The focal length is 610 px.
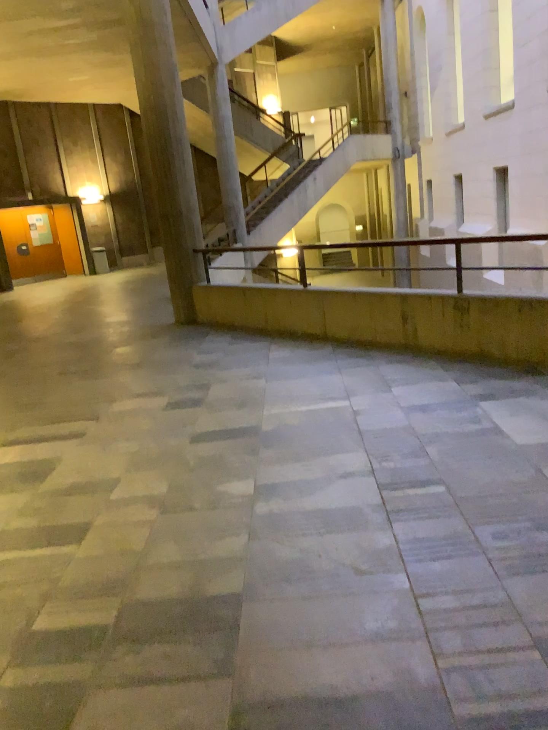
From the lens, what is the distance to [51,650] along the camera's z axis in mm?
2021

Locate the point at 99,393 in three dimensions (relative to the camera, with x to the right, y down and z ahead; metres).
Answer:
(-1.43, 0.30, 5.00)

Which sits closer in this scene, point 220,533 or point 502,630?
point 502,630

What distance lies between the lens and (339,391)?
432 cm

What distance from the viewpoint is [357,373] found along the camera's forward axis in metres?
4.65

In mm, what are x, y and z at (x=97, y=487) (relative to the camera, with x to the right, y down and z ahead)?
(-942, 701, 3244)

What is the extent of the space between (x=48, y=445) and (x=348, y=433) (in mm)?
1968

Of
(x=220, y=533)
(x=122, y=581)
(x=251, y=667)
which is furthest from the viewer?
(x=220, y=533)

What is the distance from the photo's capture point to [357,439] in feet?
11.4

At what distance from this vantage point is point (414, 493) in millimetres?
2779

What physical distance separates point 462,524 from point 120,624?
4.53 feet

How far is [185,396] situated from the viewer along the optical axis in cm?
466

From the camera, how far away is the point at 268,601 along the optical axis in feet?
7.00

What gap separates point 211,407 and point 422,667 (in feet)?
9.05

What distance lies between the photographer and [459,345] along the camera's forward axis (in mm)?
4840

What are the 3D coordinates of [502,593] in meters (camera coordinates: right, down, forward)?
(0.77, 0.80, 2.04)

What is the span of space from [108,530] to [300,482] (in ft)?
3.07

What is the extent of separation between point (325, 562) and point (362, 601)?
0.28 m

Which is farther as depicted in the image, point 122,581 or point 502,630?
point 122,581

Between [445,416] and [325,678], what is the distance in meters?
2.13

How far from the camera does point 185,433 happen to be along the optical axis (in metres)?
3.89

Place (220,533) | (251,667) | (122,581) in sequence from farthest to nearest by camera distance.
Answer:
(220,533)
(122,581)
(251,667)
